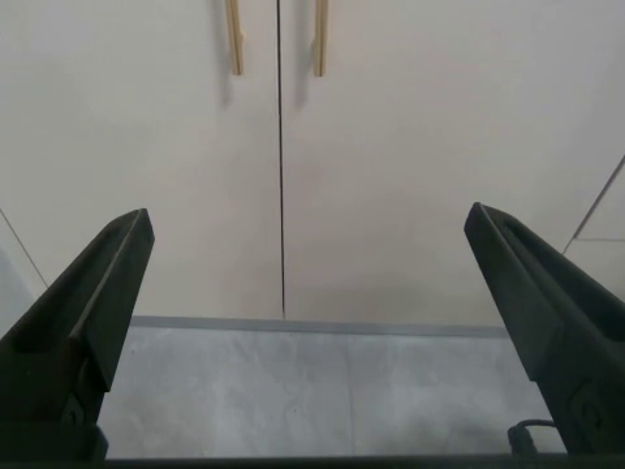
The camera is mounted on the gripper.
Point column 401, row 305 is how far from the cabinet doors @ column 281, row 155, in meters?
Straight line: 0.340 m.

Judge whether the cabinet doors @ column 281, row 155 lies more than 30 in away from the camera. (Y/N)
N

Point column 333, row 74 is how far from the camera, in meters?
0.431 m.

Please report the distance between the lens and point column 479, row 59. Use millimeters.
Approximately 428 mm.

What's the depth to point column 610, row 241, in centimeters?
About 61.4 cm.

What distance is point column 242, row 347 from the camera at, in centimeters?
Looks like 78.6 cm.

